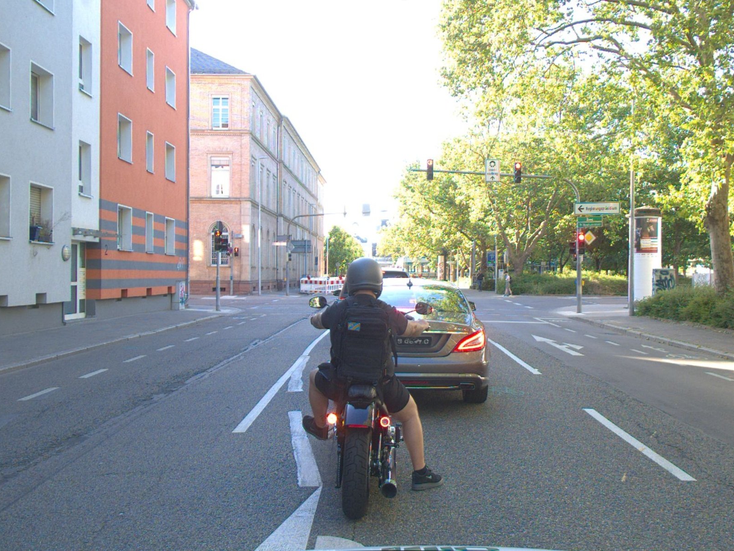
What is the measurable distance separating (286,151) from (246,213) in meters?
16.4

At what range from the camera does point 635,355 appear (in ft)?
47.7

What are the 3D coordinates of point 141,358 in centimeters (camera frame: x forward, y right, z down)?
(1392, -417, 147)

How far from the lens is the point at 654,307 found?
2455 cm

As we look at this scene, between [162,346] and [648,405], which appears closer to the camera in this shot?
[648,405]

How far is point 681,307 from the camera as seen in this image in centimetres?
2197

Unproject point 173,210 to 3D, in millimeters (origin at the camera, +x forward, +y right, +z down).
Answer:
(29527, -7603, -2420)

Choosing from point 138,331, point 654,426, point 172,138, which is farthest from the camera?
point 172,138

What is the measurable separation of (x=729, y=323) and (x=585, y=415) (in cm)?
1335

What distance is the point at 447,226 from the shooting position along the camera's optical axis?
72223mm

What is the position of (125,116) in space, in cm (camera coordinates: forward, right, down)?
(2406, -773, -485)

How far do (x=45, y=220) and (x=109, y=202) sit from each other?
382 cm

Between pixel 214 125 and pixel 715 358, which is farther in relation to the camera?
pixel 214 125

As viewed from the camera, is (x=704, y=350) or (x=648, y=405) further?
(x=704, y=350)

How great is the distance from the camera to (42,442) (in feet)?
23.2

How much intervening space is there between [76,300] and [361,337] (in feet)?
62.0

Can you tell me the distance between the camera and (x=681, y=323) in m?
21.6

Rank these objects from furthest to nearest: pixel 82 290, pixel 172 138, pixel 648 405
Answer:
pixel 172 138 > pixel 82 290 > pixel 648 405

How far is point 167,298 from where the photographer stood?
96.6 feet

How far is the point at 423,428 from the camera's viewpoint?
17.4 feet

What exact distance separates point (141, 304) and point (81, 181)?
233 inches

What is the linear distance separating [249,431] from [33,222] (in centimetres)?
1319

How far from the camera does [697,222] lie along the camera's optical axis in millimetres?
25800
